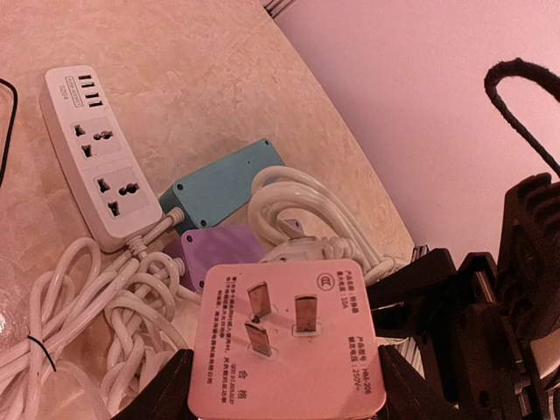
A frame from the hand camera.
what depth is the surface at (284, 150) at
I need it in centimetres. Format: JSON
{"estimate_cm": 43.9}
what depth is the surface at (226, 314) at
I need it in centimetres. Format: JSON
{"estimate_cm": 9.8}
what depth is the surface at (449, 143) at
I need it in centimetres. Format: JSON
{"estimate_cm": 62.4}
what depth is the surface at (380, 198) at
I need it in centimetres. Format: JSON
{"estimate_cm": 63.9}
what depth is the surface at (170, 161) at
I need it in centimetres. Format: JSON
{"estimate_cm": 28.7}
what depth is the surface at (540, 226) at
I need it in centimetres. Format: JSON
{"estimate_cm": 6.4}
